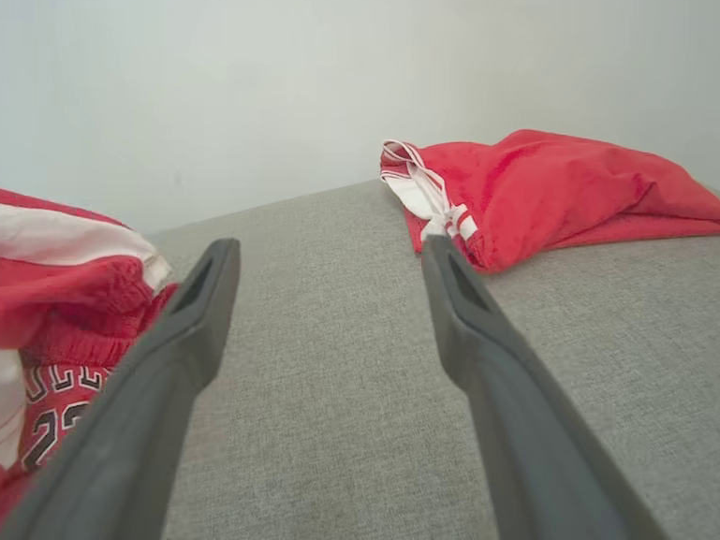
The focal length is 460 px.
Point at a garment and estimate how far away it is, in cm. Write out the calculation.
Position in the image: (527, 195)
Edges: (405, 209), (701, 186)
Size in pixels = sqrt((701 - 405)^2 + (209 - 186)^2) = 297 px
Real size ≈ 19.6 cm
Depth = focal length * real size / size in pixels = 460 * 19.6 / 297 = 30.4 cm
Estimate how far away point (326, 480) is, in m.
0.190
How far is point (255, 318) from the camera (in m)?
0.283
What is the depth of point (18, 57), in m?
0.510
